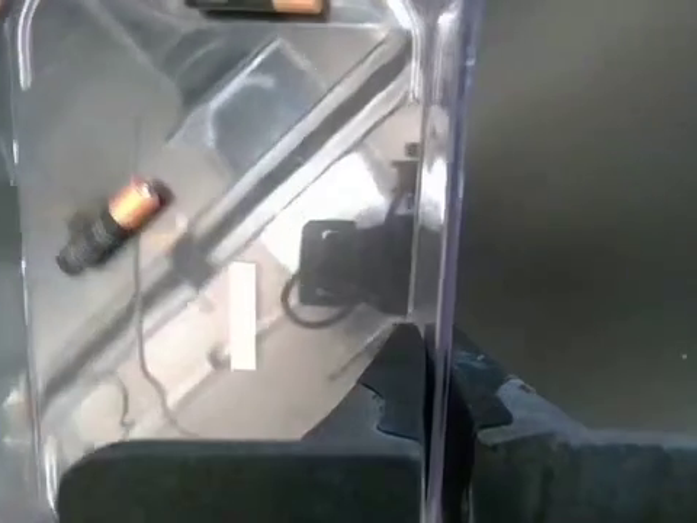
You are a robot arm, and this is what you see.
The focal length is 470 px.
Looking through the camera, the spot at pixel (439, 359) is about 8.5 centimeters away.
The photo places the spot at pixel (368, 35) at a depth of 14.3 centimeters.
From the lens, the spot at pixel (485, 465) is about 6.0 centimeters away.
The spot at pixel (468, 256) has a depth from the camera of 15.5 centimeters.
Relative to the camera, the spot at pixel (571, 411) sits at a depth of 15.7 centimeters.
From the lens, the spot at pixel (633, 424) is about 15.3 centimeters away.
